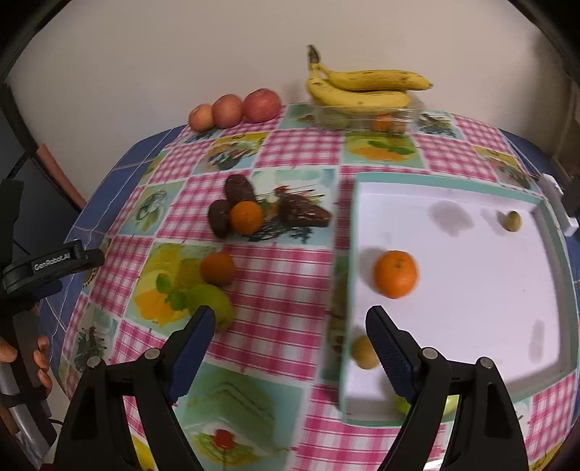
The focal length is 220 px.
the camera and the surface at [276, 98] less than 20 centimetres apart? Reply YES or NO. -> NO
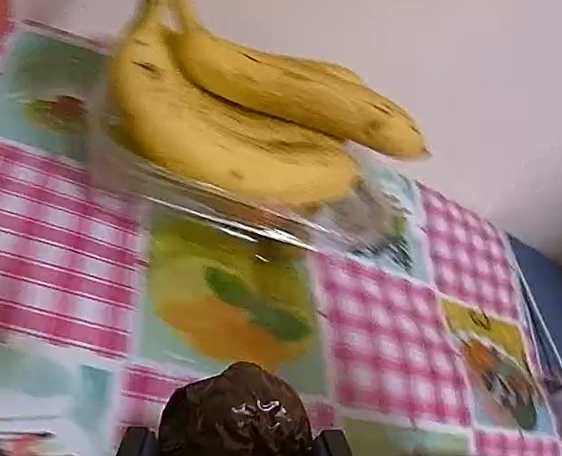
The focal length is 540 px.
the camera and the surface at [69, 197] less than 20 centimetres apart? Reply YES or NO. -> NO
